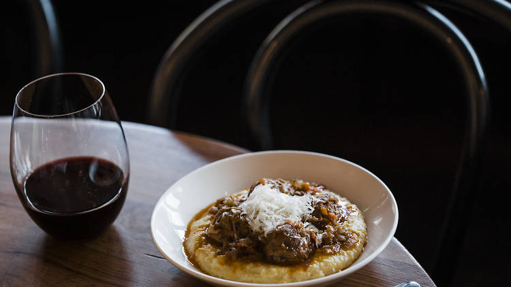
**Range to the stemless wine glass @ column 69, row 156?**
About 69.5 cm

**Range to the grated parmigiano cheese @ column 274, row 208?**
About 61.8 cm

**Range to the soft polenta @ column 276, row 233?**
About 59.9 cm

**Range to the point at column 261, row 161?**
About 72.3 cm

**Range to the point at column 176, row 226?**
About 66.3 cm

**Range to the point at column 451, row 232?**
About 79.4 cm

